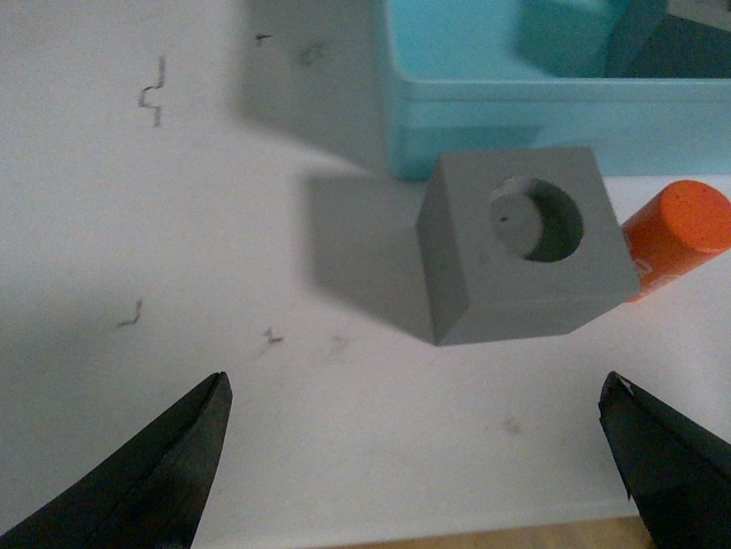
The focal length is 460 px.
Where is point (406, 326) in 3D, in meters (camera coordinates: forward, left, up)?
(0.294, -0.026, -0.029)

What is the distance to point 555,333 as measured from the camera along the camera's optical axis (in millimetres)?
287

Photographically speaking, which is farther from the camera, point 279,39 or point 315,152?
point 279,39

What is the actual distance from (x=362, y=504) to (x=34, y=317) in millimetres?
230

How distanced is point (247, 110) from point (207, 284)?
0.479 feet

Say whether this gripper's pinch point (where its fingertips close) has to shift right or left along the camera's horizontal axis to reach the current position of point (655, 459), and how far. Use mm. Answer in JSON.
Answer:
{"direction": "right", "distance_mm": 45}

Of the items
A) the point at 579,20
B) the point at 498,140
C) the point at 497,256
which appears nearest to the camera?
the point at 497,256

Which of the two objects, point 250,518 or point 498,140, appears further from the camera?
point 498,140

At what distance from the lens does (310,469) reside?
0.846ft

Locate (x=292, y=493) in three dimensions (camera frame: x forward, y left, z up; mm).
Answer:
(253, 40, -118)

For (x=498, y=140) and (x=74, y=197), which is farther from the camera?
(x=74, y=197)

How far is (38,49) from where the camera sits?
36.3cm

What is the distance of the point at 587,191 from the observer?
0.245 m

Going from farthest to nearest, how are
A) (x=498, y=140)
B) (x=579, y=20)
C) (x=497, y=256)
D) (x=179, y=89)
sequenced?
(x=579, y=20) → (x=179, y=89) → (x=498, y=140) → (x=497, y=256)

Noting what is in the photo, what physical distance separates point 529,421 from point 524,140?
0.176 m

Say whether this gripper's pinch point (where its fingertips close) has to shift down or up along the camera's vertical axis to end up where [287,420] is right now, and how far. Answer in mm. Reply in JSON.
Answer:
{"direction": "down", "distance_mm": 60}

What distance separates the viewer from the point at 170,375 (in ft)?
0.897

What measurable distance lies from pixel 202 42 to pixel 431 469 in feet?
1.217

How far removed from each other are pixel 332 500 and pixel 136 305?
0.170 meters

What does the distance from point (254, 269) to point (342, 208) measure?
7.5 cm

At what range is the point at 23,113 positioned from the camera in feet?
1.112

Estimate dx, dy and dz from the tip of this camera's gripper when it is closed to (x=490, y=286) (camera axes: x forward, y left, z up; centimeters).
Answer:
(11.7, -5.1, 1.9)

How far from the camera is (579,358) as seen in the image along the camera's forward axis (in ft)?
0.963

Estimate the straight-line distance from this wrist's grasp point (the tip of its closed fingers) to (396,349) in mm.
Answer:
188

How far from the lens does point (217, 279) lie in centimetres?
29.9

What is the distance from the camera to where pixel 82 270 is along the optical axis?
0.968 ft

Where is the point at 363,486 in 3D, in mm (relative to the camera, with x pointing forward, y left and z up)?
(256, 1, -116)
